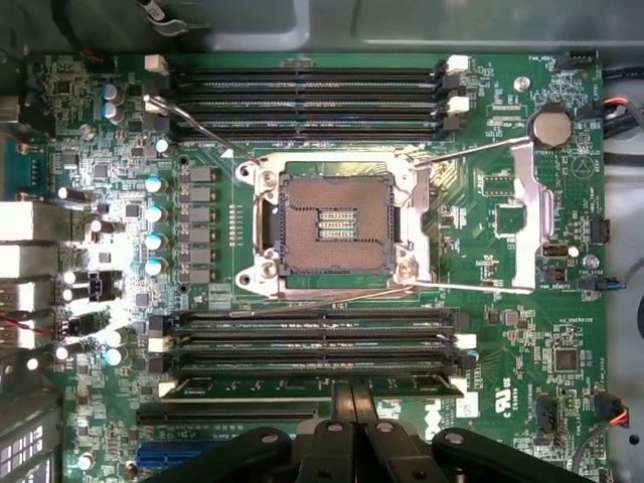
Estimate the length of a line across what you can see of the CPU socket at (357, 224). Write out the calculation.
Real span ≈ 8.5 cm
Opposite edges: (253, 224), (422, 224)
Span in pixels = 422 - 253 = 169 px
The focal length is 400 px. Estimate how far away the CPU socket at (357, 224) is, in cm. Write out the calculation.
Distance from the camera = focal length · real span / span in pixels = 400 · 8.5 / 169 = 20.1 cm
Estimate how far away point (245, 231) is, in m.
0.207
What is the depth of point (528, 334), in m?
0.208
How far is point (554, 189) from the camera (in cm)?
20.9
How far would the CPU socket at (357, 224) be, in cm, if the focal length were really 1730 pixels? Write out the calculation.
Distance from the camera = focal length · real span / span in pixels = 1730 · 8.5 / 169 = 87.0 cm
